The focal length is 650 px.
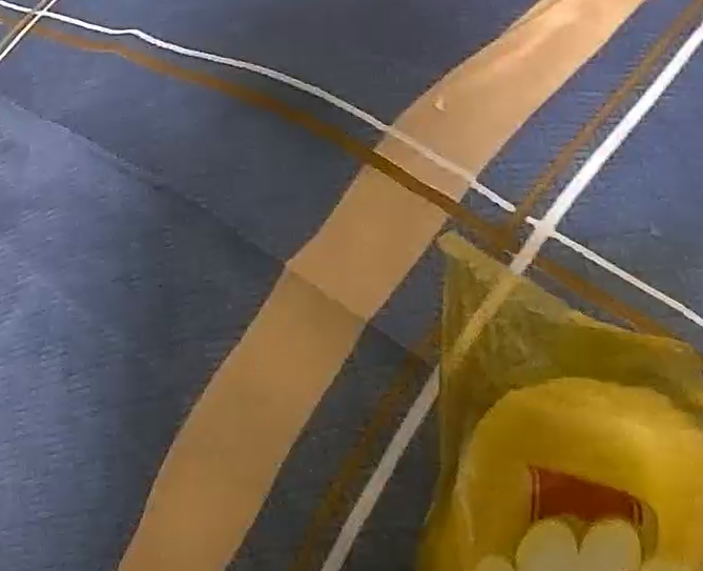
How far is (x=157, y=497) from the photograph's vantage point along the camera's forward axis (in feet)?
0.447

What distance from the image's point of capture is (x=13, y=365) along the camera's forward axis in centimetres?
16.3

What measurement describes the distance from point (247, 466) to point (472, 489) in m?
0.061

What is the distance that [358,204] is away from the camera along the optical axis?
153 mm

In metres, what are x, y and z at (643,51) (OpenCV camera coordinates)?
(0.074, -0.069, 0.158)

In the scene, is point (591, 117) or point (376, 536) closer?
point (376, 536)

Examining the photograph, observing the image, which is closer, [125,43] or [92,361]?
[92,361]

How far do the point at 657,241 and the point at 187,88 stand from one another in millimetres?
138

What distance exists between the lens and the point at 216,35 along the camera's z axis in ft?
0.636

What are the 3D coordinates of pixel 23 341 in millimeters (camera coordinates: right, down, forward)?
(-93, 9, 165)

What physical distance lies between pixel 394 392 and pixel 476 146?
0.063 meters

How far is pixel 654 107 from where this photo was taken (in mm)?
149

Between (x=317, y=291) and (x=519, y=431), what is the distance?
0.069 m

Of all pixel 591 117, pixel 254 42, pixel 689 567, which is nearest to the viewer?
pixel 689 567

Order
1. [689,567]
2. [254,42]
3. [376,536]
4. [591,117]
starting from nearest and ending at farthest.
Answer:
[689,567], [376,536], [591,117], [254,42]

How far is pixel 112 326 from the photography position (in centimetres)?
15.7

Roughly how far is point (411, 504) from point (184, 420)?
5.6cm

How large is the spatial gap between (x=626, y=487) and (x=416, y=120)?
0.109 metres

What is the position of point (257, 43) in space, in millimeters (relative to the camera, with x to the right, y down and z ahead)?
(-32, -74, 187)

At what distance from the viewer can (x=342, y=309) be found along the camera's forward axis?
0.468ft

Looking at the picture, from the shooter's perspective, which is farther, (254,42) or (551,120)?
(254,42)

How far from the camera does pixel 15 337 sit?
16.6 cm

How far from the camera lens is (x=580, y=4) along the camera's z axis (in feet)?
0.555
